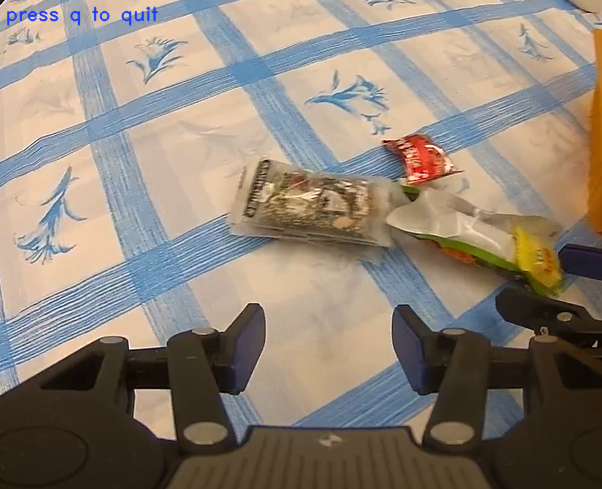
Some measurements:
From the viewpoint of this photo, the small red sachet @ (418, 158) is 0.241 metres away.
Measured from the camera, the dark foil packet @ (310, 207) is 0.216 metres away.
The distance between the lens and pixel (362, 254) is 0.229 metres.
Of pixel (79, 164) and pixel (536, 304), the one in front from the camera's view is pixel (536, 304).
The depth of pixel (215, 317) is 0.207 metres.
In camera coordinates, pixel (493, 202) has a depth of 0.250 metres.
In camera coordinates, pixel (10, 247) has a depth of 0.215 metres.
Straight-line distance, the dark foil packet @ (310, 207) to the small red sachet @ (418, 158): 0.077 metres.
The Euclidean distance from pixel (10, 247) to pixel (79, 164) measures 0.072 metres.
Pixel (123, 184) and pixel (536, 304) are 0.241 metres apart.
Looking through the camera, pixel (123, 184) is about 0.241 metres away.
